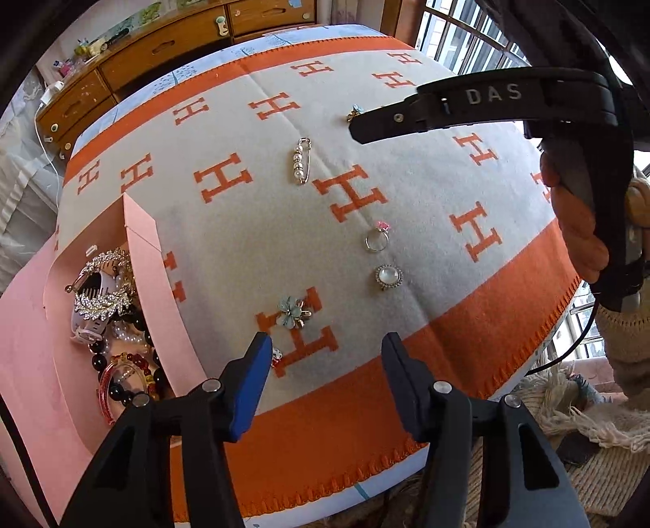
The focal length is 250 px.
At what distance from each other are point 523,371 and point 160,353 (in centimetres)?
26.7

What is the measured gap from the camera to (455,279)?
0.175m

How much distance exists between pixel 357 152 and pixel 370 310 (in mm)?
143

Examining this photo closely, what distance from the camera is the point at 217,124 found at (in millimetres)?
222

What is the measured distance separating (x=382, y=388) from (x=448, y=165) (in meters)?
0.212

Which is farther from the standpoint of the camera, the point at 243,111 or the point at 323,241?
the point at 243,111

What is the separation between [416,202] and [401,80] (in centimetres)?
22.2

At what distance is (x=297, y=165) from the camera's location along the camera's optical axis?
0.196m

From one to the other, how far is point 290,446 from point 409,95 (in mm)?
386

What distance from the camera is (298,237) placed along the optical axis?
0.182 metres

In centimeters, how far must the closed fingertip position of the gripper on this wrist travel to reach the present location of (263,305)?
5.7

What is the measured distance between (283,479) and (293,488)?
0.036 feet

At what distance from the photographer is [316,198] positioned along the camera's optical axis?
0.192 meters

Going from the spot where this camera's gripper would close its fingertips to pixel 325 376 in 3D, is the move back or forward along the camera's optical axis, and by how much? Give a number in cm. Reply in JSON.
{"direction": "forward", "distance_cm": 2.4}

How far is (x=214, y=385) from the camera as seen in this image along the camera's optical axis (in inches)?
3.02

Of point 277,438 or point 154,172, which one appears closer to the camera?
point 277,438

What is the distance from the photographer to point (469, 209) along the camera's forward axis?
0.638 feet

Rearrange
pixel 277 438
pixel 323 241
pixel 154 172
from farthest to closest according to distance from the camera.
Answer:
pixel 154 172, pixel 323 241, pixel 277 438

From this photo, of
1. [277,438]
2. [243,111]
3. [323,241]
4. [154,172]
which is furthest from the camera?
[243,111]

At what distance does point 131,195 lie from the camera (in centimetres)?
19.5

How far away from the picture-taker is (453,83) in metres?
0.065

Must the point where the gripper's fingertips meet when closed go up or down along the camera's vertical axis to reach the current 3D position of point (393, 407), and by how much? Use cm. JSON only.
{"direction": "down", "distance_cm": 5.4}

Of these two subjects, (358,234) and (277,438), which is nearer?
(277,438)

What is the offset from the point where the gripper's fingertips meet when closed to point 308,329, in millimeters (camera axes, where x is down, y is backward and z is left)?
(1, -33, 10)

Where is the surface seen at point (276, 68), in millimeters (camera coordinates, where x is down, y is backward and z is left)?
(-294, -260, 67)

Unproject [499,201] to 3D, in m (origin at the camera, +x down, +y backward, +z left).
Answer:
(-0.076, -0.200, -0.179)

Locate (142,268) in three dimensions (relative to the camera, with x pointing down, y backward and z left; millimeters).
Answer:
(-5, -135, 120)
